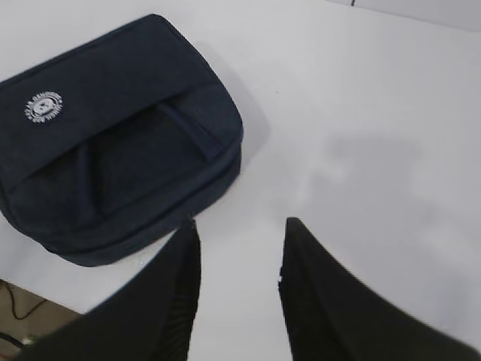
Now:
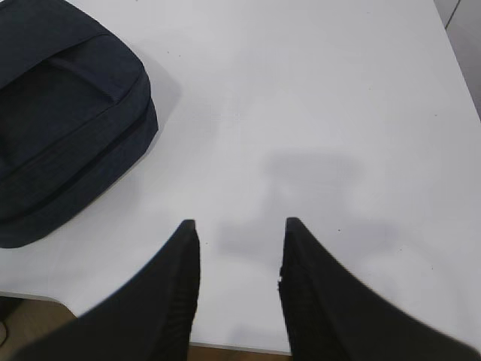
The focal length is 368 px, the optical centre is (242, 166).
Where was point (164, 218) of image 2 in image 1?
[227, 273]
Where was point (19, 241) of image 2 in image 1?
[95, 263]
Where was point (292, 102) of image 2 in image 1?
[385, 172]
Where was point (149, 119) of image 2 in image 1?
[234, 167]
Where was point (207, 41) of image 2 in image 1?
[308, 80]
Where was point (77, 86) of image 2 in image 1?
[175, 134]
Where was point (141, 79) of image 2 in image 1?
[237, 139]
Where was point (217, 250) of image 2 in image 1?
[272, 324]
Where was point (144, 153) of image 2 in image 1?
[222, 196]
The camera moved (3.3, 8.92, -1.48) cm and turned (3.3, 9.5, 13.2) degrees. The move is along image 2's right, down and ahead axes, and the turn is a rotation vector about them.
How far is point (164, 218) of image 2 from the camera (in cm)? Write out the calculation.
In image 1: (227, 273)
Lens distortion: small
With the camera's turn undone = (227, 273) rotated by (-3.3, -9.5, -13.2) degrees = (193, 306)
Parallax in y = 306 - 218 = 88 px
Pixels from centre = 306 - 166 = 140 px
Depth = (focal length × move down - pixels from centre × move ahead) / parallax = (368 × 8.92 - 140 × (-1.48)) / 88 = (3282.56 - (-207.2)) / 88 = 3489.76 / 88 = 39.7 cm
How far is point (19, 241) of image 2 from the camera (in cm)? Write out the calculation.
In image 1: (95, 263)
Lens distortion: small
With the camera's turn undone = (95, 263) rotated by (-3.3, -9.5, -13.2) degrees = (48, 337)
Parallax in y = 337 - 241 = 96 px
Pixels from centre = 337 - 166 = 171 px
Depth = (focal length × move down - pixels from centre × move ahead) / parallax = (368 × 8.92 - 171 × (-1.48)) / 96 = (3282.56 - (-253.08)) / 96 = 3535.64 / 96 = 36.8 cm
